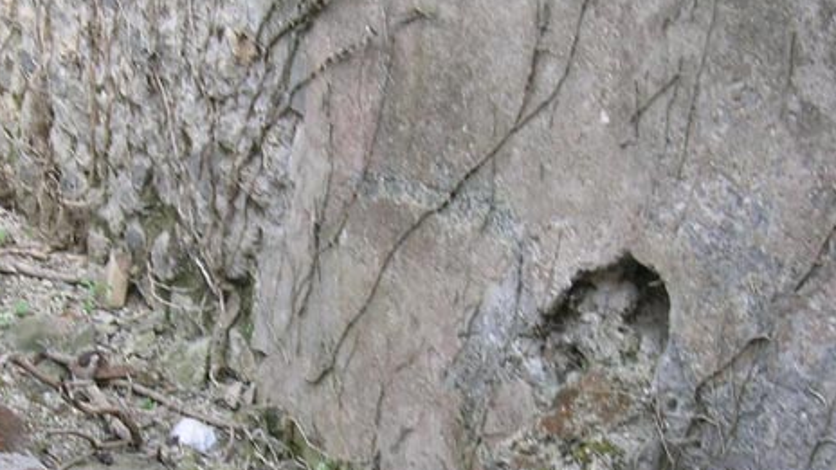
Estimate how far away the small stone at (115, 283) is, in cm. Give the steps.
Opposite edges: (119, 249), (115, 309)
Actual size ≈ 18.3 cm
Apparent size = √((119 - 115)² + (309 - 249)²) = 60 px
Focal length ≈ 1490 px
Distance = focal length × actual size / apparent size = 1490 × 18.3 / 60 = 454.4 cm
